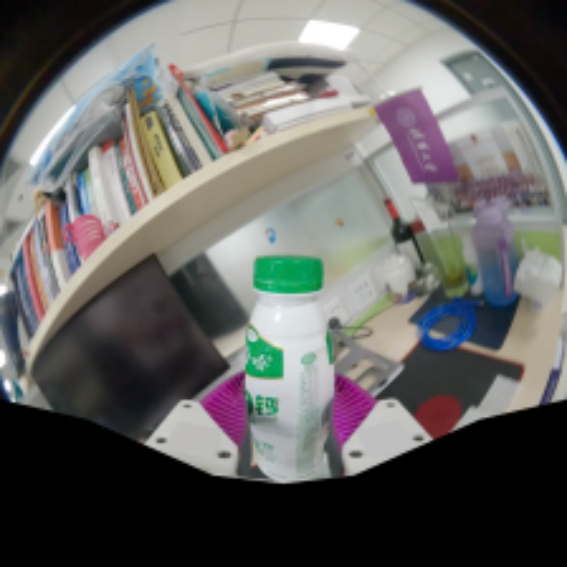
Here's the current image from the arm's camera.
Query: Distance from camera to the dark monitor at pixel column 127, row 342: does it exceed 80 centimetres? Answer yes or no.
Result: no
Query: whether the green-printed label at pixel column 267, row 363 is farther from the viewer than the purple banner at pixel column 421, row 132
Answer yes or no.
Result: no
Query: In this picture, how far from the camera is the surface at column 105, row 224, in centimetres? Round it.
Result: 26 centimetres.
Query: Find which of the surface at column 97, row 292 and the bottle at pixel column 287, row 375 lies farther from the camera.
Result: The surface at column 97, row 292 is farther.
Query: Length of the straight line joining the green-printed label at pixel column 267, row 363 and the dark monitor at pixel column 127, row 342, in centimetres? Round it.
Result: Roughly 45 centimetres.
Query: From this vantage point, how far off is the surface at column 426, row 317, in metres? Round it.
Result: The surface at column 426, row 317 sits about 0.46 metres away.
